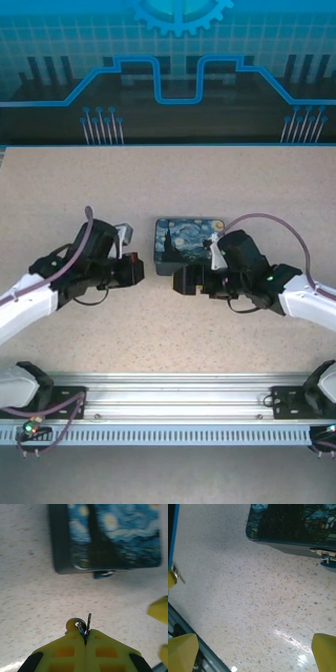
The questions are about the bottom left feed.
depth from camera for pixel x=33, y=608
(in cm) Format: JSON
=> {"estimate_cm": 19.8}
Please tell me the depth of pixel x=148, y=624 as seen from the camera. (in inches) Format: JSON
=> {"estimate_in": 12.9}
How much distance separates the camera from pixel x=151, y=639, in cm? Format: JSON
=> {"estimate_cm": 33.0}
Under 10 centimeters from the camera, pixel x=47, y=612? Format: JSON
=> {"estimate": false}
